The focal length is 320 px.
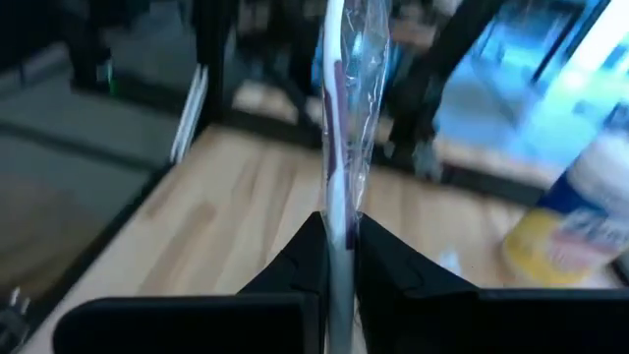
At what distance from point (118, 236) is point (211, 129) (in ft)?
0.857

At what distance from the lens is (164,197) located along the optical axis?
0.456m

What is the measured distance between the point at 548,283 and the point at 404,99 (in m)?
0.340

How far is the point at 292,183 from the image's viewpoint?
0.526 metres

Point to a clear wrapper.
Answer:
(343,98)

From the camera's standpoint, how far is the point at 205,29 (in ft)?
1.627

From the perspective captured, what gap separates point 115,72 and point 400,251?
71.9 centimetres

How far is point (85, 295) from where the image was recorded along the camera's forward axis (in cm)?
33.6

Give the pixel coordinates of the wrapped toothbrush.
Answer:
[338, 231]

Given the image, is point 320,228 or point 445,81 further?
point 445,81

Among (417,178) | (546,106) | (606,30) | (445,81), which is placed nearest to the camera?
(445,81)

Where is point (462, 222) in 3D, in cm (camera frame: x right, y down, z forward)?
(24.9, 8.1, 52.9)

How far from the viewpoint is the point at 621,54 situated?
12.272 feet

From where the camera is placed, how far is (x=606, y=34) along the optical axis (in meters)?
3.718

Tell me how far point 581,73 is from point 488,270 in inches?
196.17

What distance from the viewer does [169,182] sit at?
47.8 centimetres

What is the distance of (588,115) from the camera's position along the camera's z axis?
3127mm

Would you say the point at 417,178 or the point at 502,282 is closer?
the point at 502,282

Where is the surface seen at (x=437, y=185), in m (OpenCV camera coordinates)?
(0.231, 0.021, 0.589)
